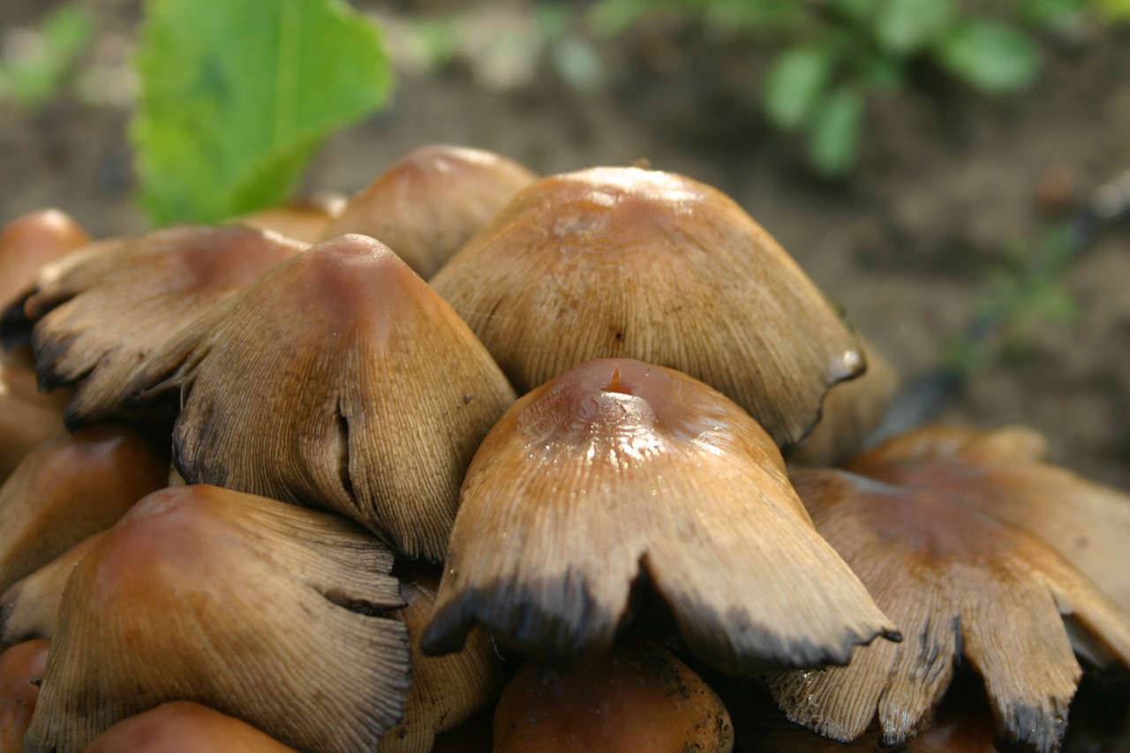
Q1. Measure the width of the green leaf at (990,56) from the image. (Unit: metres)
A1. About 0.013 m, judging by the image.

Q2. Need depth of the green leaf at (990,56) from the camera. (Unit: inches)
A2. About 10.9 in from the camera.

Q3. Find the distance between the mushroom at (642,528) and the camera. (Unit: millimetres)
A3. Close to 121 mm.

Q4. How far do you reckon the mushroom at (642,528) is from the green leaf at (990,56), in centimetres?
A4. I'd say 18.7 cm.

